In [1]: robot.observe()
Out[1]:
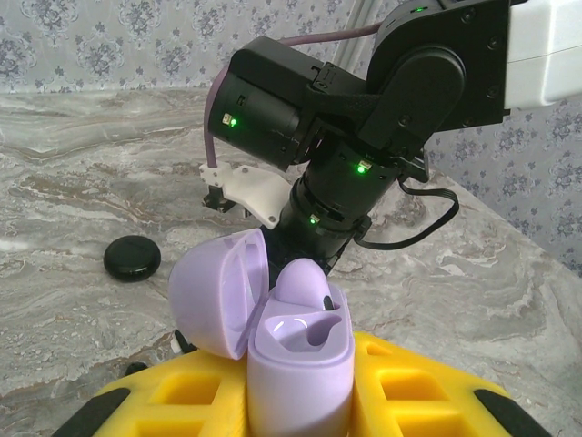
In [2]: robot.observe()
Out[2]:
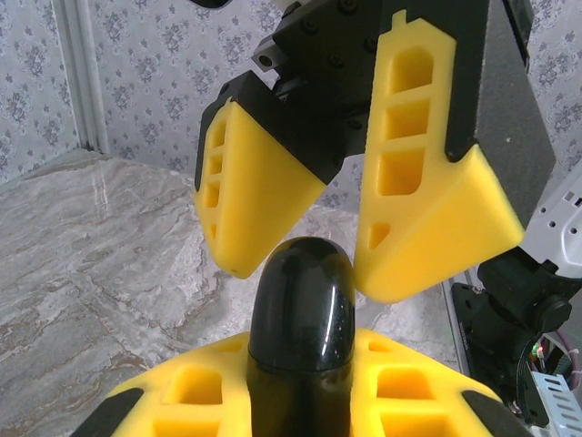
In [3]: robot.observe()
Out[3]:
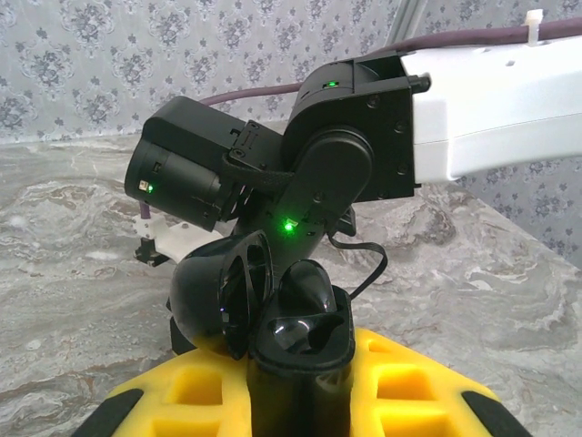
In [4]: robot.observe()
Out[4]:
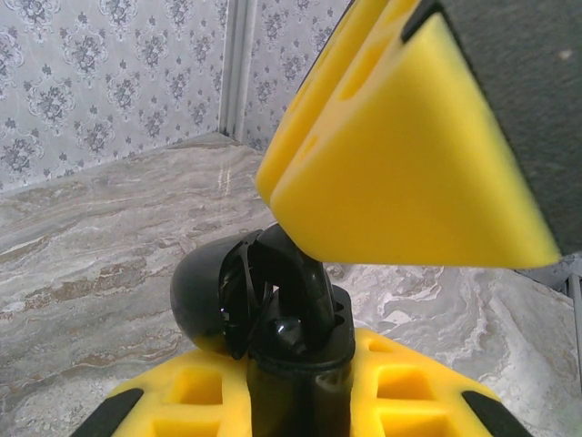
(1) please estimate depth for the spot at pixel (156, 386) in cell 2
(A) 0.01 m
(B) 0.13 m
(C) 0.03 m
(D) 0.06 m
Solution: (D) 0.06 m
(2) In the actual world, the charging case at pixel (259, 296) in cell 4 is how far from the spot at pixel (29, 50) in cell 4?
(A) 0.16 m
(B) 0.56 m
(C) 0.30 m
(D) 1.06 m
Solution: (B) 0.56 m
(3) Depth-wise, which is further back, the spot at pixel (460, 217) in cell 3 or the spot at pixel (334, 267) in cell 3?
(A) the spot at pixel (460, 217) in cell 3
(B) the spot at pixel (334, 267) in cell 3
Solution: (A) the spot at pixel (460, 217) in cell 3
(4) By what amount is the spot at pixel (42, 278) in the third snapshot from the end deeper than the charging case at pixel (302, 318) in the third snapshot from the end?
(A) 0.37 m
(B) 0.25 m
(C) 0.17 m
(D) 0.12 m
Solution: (A) 0.37 m
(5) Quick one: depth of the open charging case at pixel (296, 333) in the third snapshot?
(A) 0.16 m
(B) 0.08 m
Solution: (B) 0.08 m
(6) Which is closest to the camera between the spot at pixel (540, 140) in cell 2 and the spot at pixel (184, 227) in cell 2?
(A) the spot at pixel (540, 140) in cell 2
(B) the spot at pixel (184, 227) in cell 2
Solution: (A) the spot at pixel (540, 140) in cell 2
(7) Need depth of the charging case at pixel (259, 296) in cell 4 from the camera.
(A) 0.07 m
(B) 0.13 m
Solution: (A) 0.07 m
